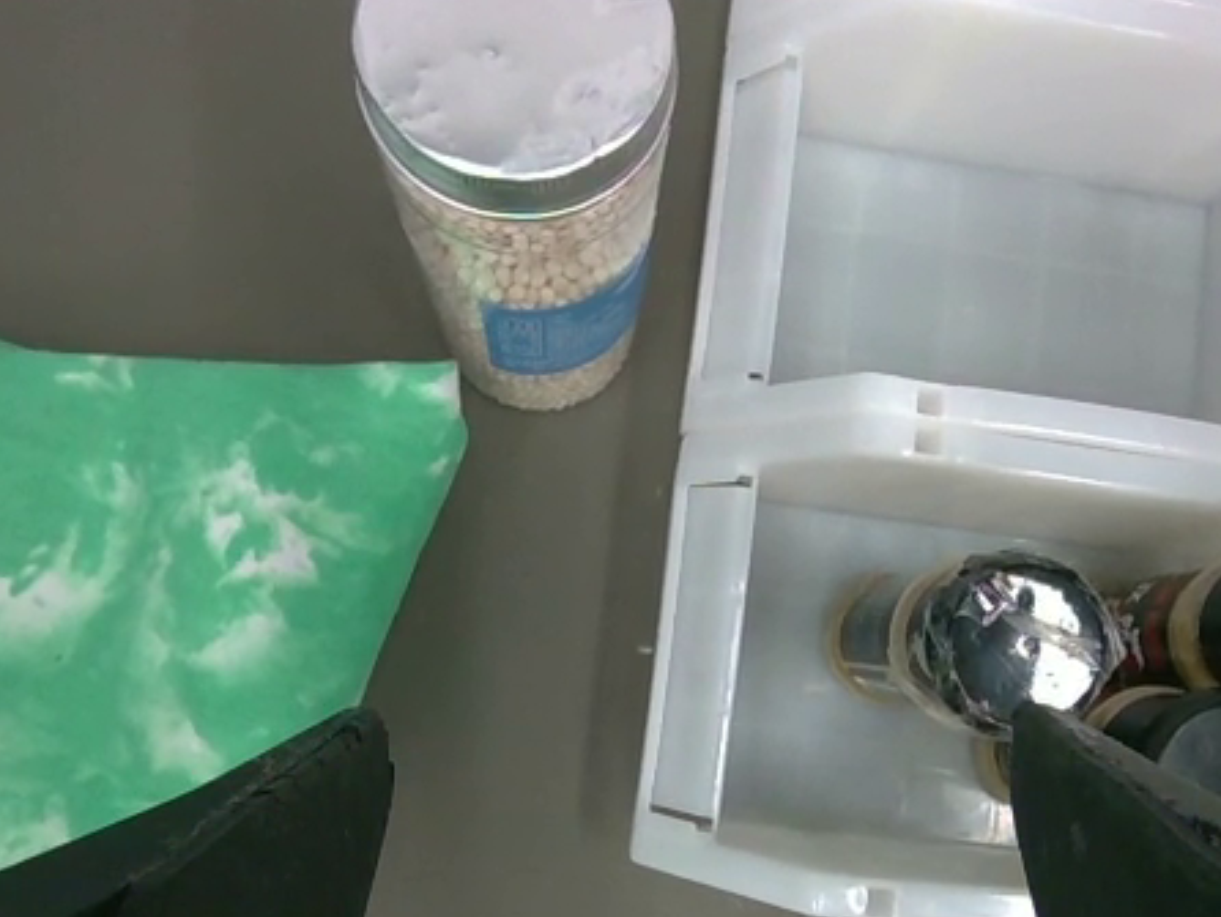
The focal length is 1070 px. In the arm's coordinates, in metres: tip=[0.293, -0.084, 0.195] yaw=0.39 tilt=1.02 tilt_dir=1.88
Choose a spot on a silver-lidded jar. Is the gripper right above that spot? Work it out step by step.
Silver-lidded jar: at (513, 53)
Spot straight below the gripper: (627, 742)
Offset right in the image ≈ -0.029 m
Offset up in the image ≈ 0.117 m
Image right, in the arm's axes = (cos(yaw), sin(yaw)) = (cos(0.39), sin(0.39)) = (0.925, 0.380)
Image up, in the arm's axes = (-sin(yaw), cos(yaw)) = (-0.380, 0.925)
Move = offset right × image right + offset up × image up = -0.029 × (0.925, 0.380) + 0.117 × (-0.380, 0.925) = (-0.071, 0.097) m
Goal = tip + move = (0.293, -0.084) + (-0.071, 0.097) = (0.222, 0.013) m
Length of the move = √((-0.071)² + 0.097²) = 0.120 m
Lined up (within 0.02 m)? 0.120 ≥ 0.02, so no
